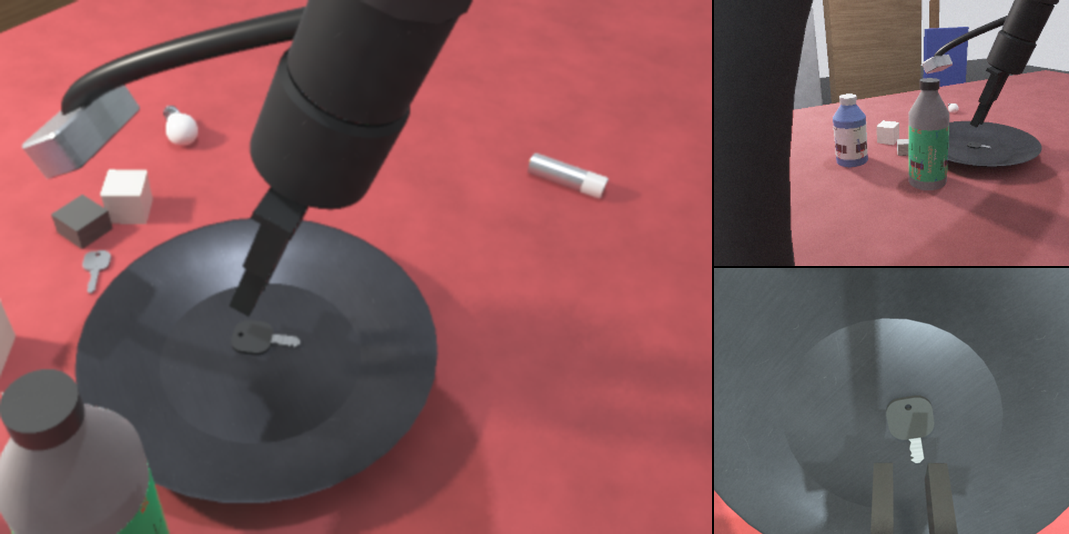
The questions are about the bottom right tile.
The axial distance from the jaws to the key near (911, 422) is 4.2 cm.
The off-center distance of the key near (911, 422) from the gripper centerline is 0.4 cm to the right.
